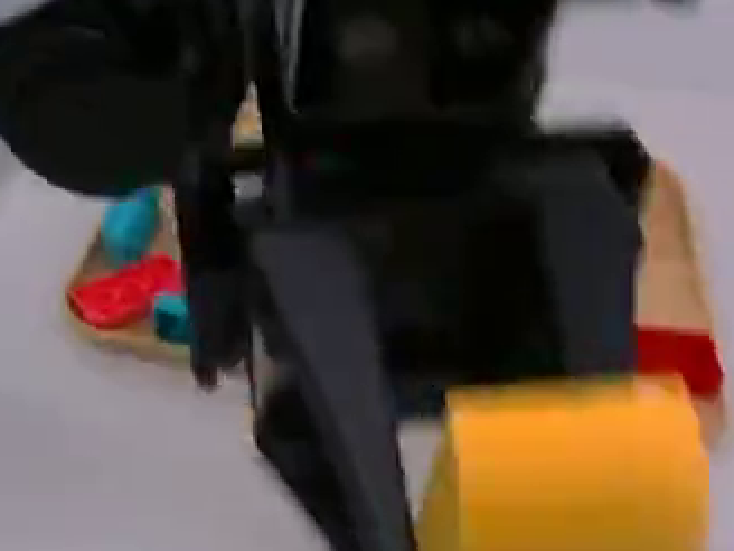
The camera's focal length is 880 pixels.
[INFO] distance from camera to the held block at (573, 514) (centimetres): 10.9
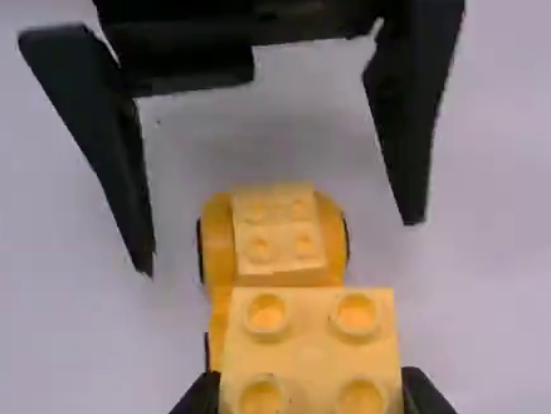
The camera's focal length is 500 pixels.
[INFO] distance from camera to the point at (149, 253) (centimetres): 16.9
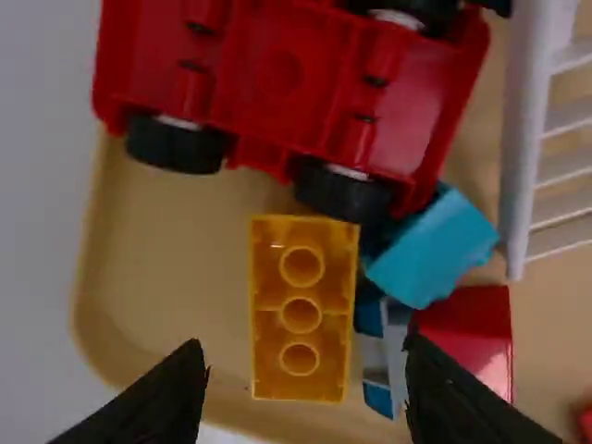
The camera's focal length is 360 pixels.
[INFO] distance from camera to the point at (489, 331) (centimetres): 10.9
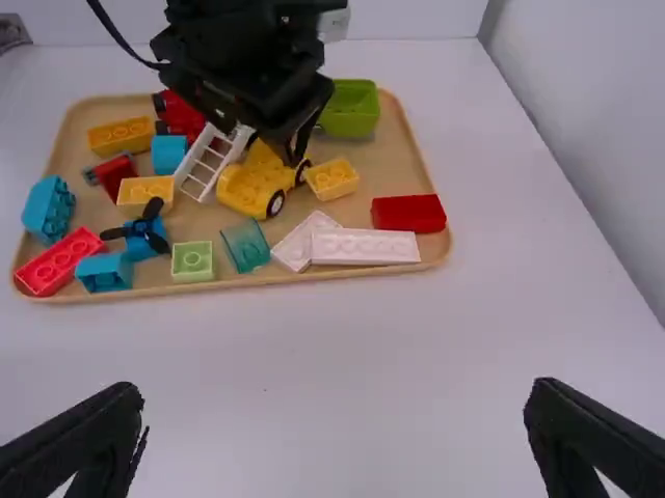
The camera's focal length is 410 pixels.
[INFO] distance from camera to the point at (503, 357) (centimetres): 33.0
